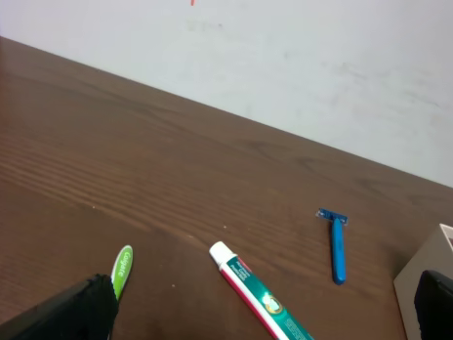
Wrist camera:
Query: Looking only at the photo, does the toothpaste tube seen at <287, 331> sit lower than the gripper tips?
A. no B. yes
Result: B. yes
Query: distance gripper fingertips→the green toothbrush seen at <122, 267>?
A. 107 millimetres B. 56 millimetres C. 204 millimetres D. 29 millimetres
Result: C. 204 millimetres
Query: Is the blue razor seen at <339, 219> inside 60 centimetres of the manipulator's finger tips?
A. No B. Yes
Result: B. Yes
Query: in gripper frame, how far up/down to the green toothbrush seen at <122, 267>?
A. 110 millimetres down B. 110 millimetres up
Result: A. 110 millimetres down
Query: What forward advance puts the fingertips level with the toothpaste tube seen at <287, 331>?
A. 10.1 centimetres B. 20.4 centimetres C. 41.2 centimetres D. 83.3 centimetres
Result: A. 10.1 centimetres
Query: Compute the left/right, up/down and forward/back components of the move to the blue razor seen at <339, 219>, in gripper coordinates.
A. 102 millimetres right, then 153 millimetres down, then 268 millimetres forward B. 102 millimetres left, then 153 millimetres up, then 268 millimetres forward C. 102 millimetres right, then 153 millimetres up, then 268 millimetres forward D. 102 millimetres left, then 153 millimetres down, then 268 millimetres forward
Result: A. 102 millimetres right, then 153 millimetres down, then 268 millimetres forward
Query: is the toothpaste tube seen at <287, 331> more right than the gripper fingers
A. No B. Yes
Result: B. Yes
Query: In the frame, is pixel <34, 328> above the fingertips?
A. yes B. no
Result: B. no
